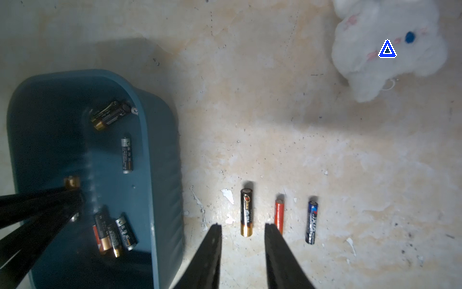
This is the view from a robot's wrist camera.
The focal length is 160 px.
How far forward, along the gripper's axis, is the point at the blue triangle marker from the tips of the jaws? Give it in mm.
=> About 78 millimetres
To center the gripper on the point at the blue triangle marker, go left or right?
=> Right
